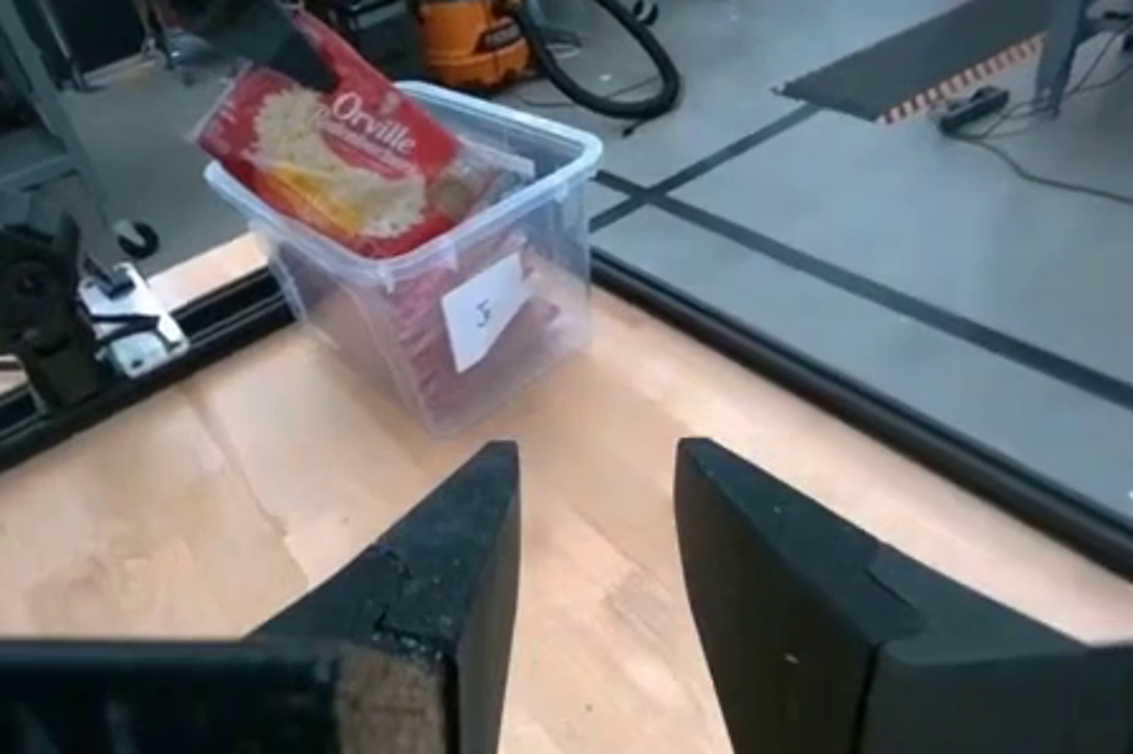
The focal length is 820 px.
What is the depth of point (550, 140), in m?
0.538
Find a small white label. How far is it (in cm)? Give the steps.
Position in the image: (479, 315)
Edges: (449, 337), (528, 282)
Size in pixels = √((528 - 449)² + (337 - 282)²) = 96 px
Real size ≈ 6.1 cm
Depth = focal length × real size / size in pixels = 820 × 6.1 / 96 = 52.1 cm
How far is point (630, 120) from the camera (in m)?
2.904
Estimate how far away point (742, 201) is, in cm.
235.2
